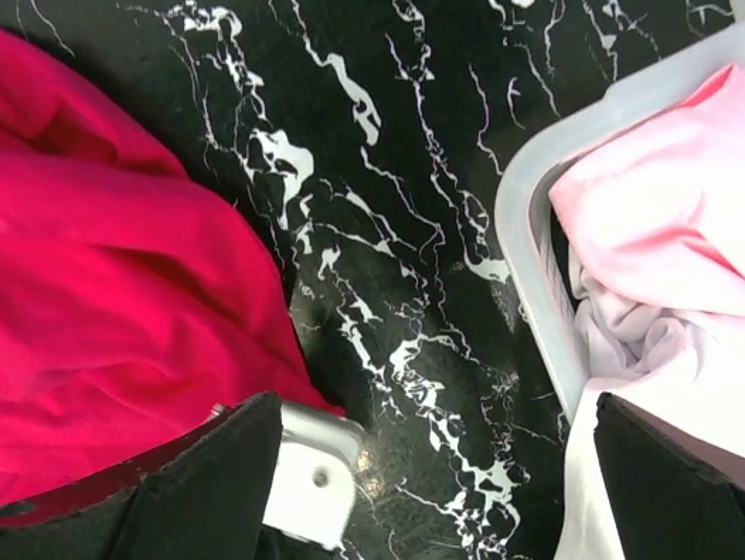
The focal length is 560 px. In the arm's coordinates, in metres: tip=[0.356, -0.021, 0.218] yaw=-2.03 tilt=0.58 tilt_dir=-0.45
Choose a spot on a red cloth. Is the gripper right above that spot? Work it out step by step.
Red cloth: pixel (133, 309)
Going straight down, the gripper lands at: (440, 271)
Gap right in the picture: about -0.165 m
Gap up in the picture: about -0.009 m
Picture right, in the arm's axes = (cos(yaw), sin(yaw)) = (cos(-2.03), sin(-2.03)) = (-0.443, -0.896)
Picture up, in the arm's axes = (-sin(yaw), cos(yaw)) = (0.896, -0.443)
Move = gap right * picture right + gap up * picture up = -0.165 * (-0.443, -0.896) + (-0.009) * (0.896, -0.443) = (0.065, 0.152) m
Goal = tip + move = (0.356, -0.021) + (0.065, 0.152) = (0.421, 0.131) m
Length of the move = sqrt(0.065^2 + 0.152^2) = 0.165 m
Lined up (within 0.02 m)? 0.165 >= 0.02, so no
